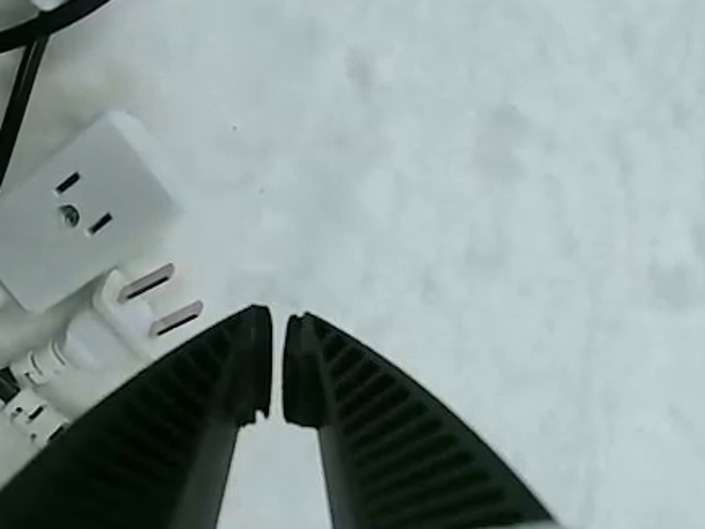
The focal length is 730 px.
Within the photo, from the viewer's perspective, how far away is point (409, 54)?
0.192 meters

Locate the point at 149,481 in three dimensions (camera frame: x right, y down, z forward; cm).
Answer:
(-2.5, 2.7, 9.1)

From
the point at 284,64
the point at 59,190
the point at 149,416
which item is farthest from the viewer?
the point at 284,64

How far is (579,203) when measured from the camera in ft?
0.655

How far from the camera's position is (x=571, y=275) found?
0.661 feet

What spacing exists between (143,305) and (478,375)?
0.301ft

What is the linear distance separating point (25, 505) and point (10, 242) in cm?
10.2

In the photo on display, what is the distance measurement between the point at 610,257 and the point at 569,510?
71 millimetres

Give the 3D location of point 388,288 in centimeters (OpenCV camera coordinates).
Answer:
(1.0, 0.6, 19.8)

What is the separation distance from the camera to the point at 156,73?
18.8 cm

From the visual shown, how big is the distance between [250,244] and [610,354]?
0.102m

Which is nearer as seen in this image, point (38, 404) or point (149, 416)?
point (149, 416)

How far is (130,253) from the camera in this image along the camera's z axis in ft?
0.571

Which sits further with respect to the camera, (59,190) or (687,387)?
(687,387)

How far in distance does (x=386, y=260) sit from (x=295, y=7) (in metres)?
0.071

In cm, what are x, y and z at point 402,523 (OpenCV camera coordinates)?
(0.6, 3.0, 8.8)

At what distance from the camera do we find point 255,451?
0.655 ft

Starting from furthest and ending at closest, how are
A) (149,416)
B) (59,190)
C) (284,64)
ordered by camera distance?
(284,64) > (59,190) > (149,416)

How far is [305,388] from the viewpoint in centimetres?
12.7

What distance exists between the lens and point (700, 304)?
205 millimetres

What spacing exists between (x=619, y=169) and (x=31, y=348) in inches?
6.46

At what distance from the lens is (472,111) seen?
0.639 ft

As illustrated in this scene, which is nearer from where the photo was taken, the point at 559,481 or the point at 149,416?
the point at 149,416
